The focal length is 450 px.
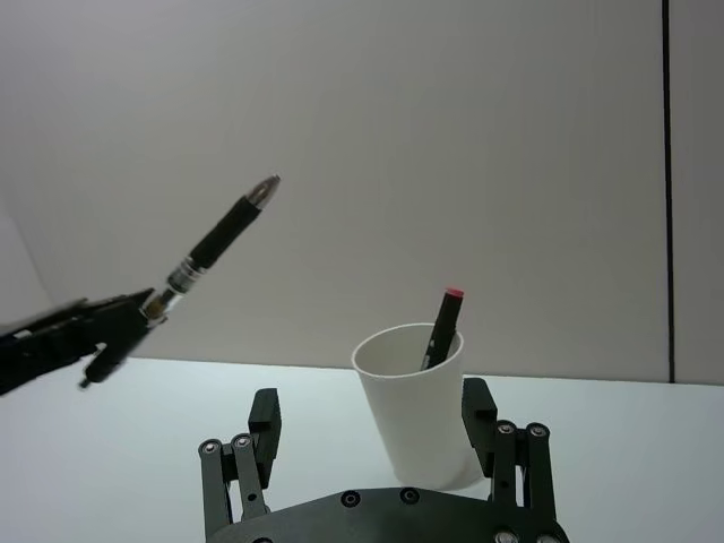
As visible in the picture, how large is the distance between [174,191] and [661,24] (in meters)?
0.539

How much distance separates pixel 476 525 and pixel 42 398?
78.3 cm

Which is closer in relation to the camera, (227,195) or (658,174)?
(658,174)

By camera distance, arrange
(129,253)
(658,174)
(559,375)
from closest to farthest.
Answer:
(658,174) < (559,375) < (129,253)

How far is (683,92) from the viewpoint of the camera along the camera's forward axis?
33.2cm

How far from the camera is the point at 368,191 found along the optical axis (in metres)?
0.473

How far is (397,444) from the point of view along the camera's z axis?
1.093 ft

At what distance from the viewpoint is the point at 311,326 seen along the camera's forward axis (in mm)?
572

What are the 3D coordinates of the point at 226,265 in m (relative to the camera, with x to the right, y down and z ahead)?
(-0.177, -0.009, 0.596)

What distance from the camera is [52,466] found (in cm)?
50.1

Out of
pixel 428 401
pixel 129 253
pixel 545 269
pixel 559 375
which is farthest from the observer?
pixel 129 253

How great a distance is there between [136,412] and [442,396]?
1.483 ft

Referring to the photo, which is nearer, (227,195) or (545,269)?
(545,269)

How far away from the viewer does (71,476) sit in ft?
1.566

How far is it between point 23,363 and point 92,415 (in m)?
0.471

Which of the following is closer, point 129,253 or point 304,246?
point 304,246

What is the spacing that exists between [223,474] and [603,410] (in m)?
0.368

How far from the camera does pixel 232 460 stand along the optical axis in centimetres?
14.5

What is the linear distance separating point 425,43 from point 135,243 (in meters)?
0.492

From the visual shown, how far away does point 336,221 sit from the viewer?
1.648 feet

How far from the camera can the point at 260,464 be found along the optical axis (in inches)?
5.74

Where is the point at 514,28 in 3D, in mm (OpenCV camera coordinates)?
(127, -200, 364)

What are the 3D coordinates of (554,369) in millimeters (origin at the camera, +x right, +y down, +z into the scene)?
(200, 100, 454)
